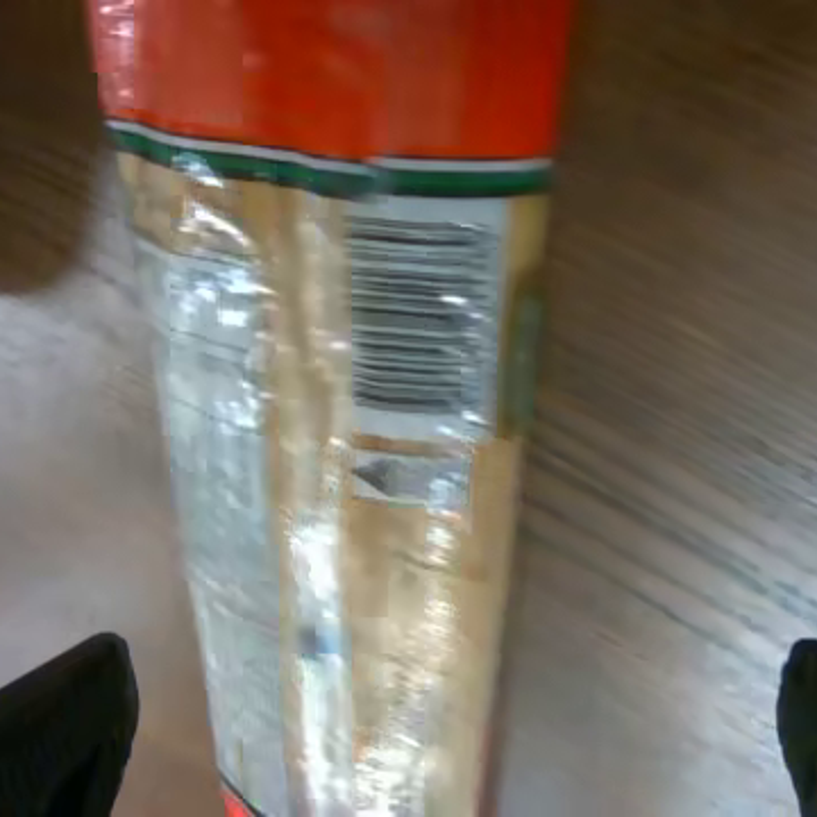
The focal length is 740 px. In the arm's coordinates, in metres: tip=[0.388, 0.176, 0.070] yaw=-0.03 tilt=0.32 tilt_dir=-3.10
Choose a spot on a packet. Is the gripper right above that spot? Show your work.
Packet: at (348, 455)
Going straight down, the gripper lands at: (567, 418)
Error right in the picture ≈ -0.036 m
Error up in the picture ≈ 0.002 m
Picture right, in the arm's axes = (cos(yaw), sin(yaw)) = (cos(-0.03), sin(-0.03)) = (1.000, -0.030)
Picture up, in the arm's axes = (-sin(yaw), cos(yaw)) = (0.030, 1.000)
Move = error right × picture right + error up × picture up = -0.036 × (1.000, -0.030) + 0.002 × (0.030, 1.000) = (-0.036, 0.003) m
Goal = tip + move = (0.388, 0.176) + (-0.036, 0.003) = (0.352, 0.179) m
Length of the move = √((-0.036)² + 0.003²) = 0.036 m
Lined up (within 0.02 m)? 0.036 ≥ 0.02, so no
